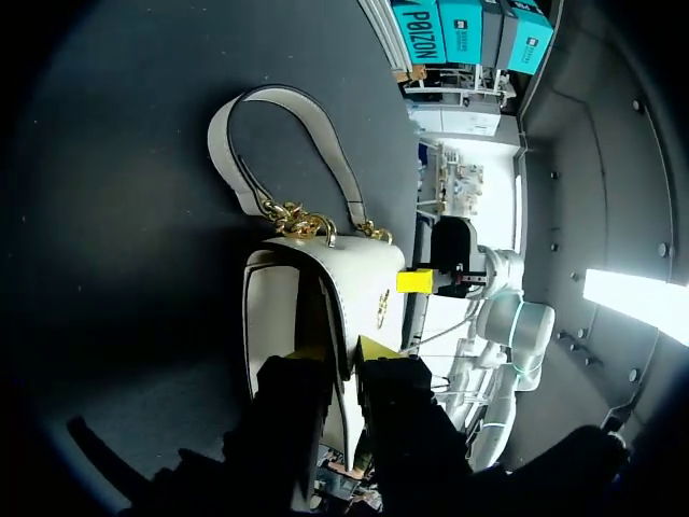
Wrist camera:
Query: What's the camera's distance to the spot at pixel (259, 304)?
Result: ~0.105 meters
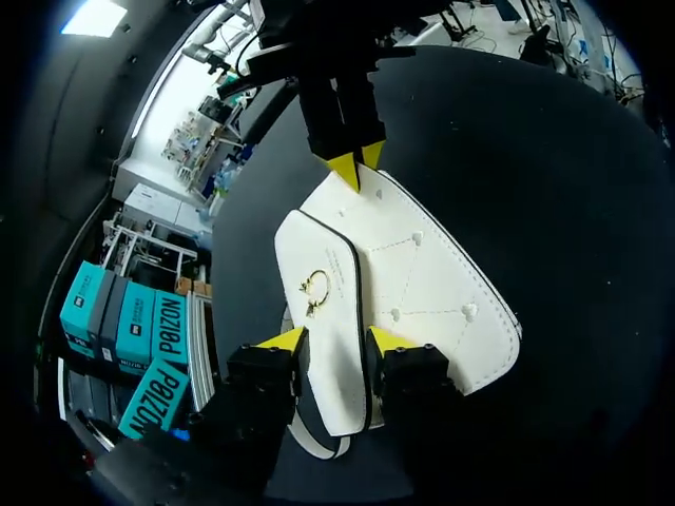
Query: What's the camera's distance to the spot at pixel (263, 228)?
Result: ~0.371 meters
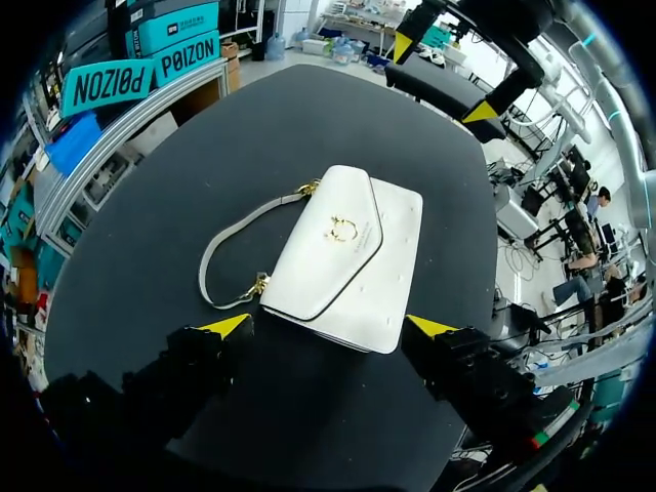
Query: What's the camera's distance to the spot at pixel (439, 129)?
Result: ~0.486 meters
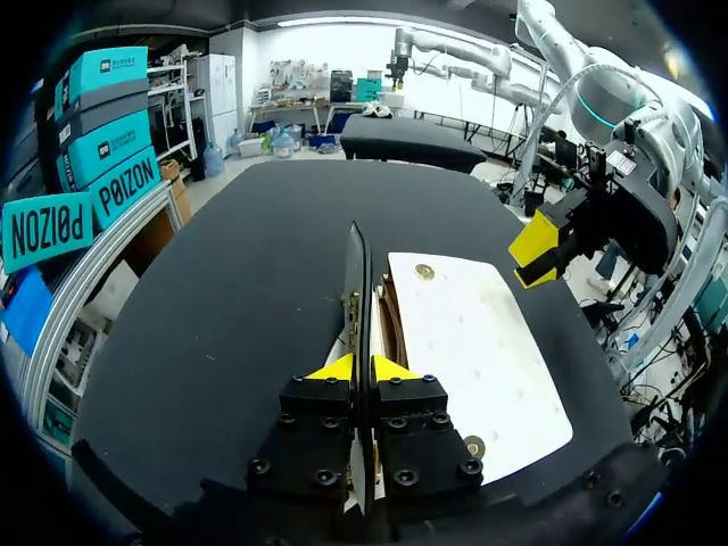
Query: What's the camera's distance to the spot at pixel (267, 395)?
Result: ~0.174 meters
